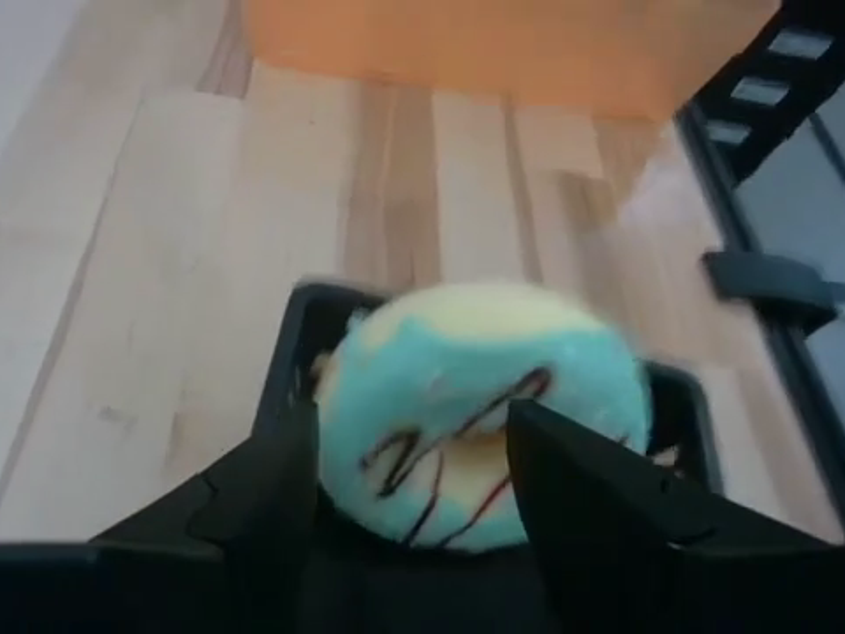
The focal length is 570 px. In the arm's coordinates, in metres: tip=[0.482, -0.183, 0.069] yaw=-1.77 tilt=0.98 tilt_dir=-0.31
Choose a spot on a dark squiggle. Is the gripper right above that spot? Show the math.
Dark squiggle: pixel (479, 414)
Where the gripper would land: (410, 440)
Error right in the image: about 0.014 m
Error up in the image: about 0.004 m
Image right, in the arm's axes = (cos(yaw), sin(yaw)) = (cos(-1.77), sin(-1.77)) = (-0.198, -0.980)
Image up, in the arm's axes = (-sin(yaw), cos(yaw)) = (0.980, -0.198)
Move = error right * image right + error up * image up = 0.014 * (-0.198, -0.980) + 0.004 * (0.980, -0.198) = (0.001, -0.015) m
Target = tip + move = (0.482, -0.183) + (0.001, -0.015) = (0.483, -0.198) m
Distance to move = sqrt(0.001^2 + (-0.015)^2) = 0.015 m
Lined up (within 0.02 m)? 0.015 < 0.02, so yes
